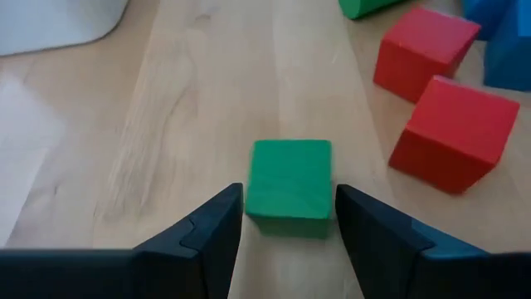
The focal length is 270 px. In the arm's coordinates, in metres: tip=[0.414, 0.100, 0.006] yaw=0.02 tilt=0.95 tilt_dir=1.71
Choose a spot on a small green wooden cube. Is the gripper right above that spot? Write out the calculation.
Small green wooden cube: at (289, 178)
Going straight down, the gripper lands at: (292, 199)
Error right in the image: about 0.001 m
Error up in the image: about -0.001 m
Image right, in the arm's axes = (cos(yaw), sin(yaw)) = (cos(0.02), sin(0.02)) = (1.000, 0.020)
Image up, in the arm's axes = (-sin(yaw), cos(yaw)) = (-0.020, 1.000)
Move = error right * image right + error up * image up = 0.001 * (1.000, 0.020) + (-0.001) * (-0.020, 1.000) = (0.001, -0.001) m
Target = tip + move = (0.414, 0.100) + (0.001, -0.001) = (0.415, 0.099) m
Length of the move = sqrt(0.001^2 + (-0.001)^2) = 0.001 m
Lined up (within 0.02 m)? 0.001 < 0.02, so yes
